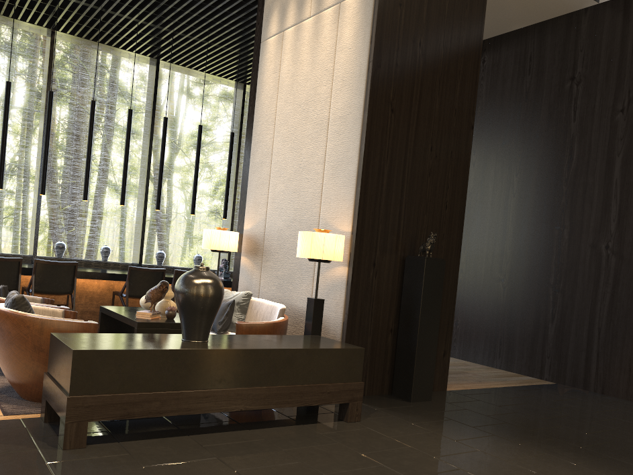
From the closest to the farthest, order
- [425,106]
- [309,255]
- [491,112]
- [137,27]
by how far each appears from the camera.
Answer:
[309,255]
[425,106]
[491,112]
[137,27]

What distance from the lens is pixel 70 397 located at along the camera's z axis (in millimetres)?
2996

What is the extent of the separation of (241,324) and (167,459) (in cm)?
179

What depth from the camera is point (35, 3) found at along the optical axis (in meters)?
7.65

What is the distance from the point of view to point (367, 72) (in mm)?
4983

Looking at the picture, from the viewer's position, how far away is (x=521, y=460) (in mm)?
3524

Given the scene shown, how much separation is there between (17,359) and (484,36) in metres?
6.69

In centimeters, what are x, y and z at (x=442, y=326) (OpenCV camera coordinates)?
(116, 82, 542)

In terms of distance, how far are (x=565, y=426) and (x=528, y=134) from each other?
152 inches

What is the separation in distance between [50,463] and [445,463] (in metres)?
2.11

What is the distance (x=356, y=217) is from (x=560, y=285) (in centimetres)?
305

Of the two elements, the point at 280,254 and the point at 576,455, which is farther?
the point at 280,254

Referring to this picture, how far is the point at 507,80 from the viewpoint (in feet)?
24.8

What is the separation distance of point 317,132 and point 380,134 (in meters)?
0.76

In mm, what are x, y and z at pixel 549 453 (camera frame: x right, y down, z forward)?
(1495, 1386, 3720)

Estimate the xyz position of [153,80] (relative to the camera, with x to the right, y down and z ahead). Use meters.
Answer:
(-2.51, -2.41, 9.37)

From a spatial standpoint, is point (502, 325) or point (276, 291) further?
point (502, 325)

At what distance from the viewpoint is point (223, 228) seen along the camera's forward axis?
6.28m

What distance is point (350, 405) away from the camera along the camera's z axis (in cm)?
402

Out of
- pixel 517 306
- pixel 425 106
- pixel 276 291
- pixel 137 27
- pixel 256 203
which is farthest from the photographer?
pixel 137 27

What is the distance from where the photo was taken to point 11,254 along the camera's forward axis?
27.1 feet

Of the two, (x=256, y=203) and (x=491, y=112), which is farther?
(x=491, y=112)

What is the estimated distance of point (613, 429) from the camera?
455 cm
